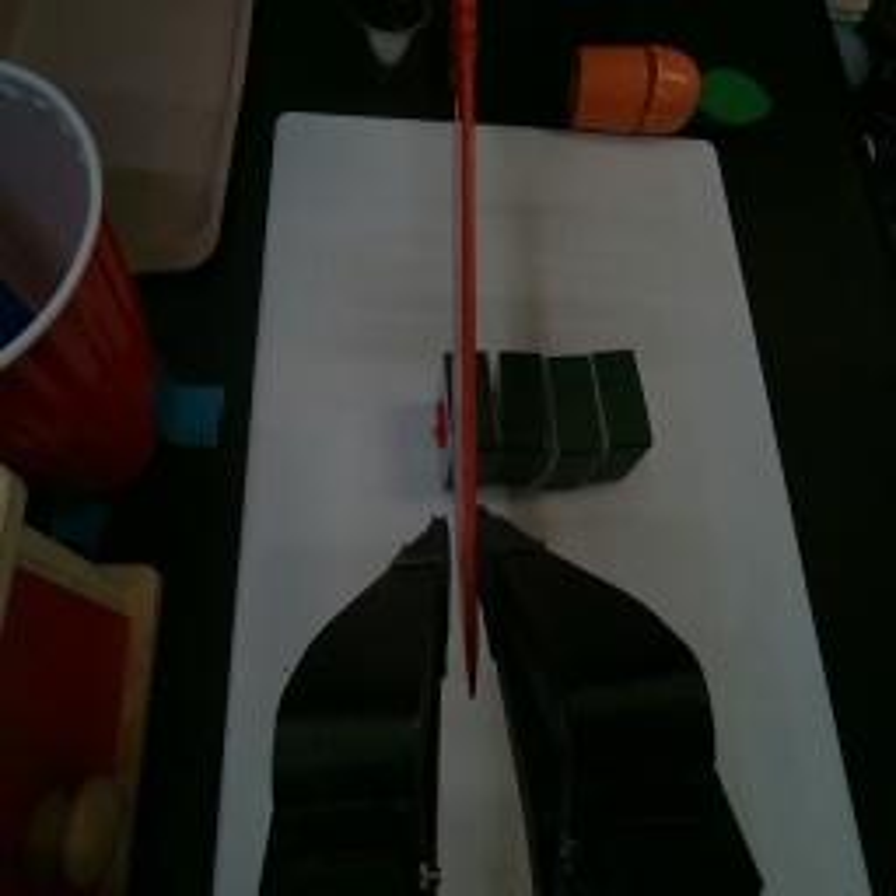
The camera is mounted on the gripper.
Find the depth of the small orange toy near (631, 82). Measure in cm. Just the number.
31.3
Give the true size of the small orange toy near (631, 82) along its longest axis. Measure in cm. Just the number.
7.6
